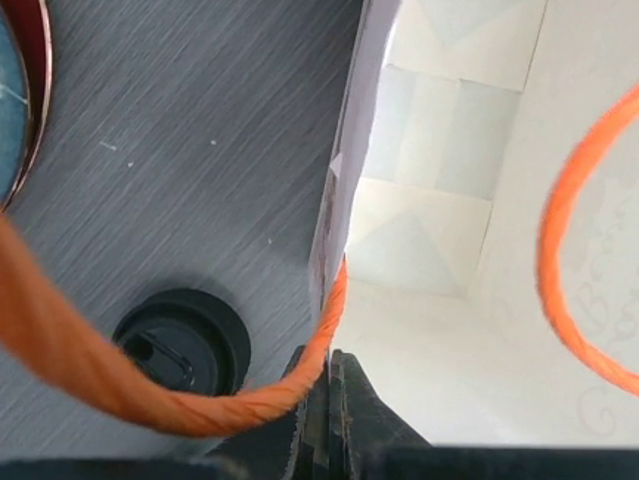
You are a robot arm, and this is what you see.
Seen from the camera, the spot at pixel (0,426) lies at a depth of 419 millimeters.
Measured from the camera, the spot at pixel (433,149) is 376 millimeters away.
The range from the camera to the spot at pixel (55,105) is 375 millimeters.
The spot at pixel (167,375) sits 369 millimeters from the camera.
